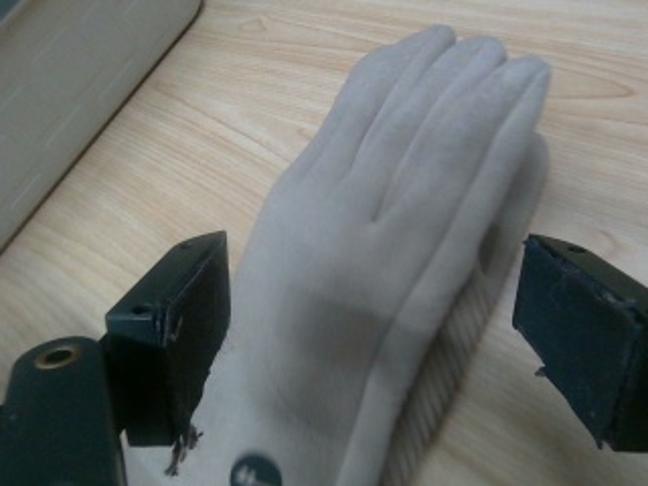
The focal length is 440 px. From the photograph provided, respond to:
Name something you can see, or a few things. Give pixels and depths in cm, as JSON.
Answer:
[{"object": "glove", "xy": [387, 274], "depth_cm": 13.8}]

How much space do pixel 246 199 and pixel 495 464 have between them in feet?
0.47

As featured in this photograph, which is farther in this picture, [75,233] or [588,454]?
[75,233]

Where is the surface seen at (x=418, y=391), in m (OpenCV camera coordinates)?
(0.030, 0.047, 0.139)

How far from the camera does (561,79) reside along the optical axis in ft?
0.57

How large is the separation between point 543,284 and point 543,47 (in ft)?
0.46

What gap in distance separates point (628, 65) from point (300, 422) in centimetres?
17.7

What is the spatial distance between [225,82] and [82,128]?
87mm

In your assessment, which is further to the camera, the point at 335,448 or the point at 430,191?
the point at 430,191

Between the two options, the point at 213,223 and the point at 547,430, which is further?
the point at 213,223

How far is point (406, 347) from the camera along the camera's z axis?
112 millimetres

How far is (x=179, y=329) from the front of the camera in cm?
7.3

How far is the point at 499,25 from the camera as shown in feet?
0.65

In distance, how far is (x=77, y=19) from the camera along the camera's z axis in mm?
224

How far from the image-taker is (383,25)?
0.733 feet

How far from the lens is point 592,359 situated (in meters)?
0.07

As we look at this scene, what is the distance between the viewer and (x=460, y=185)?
0.14m

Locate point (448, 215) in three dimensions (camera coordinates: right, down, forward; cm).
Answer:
(4.0, -0.9, 14.0)
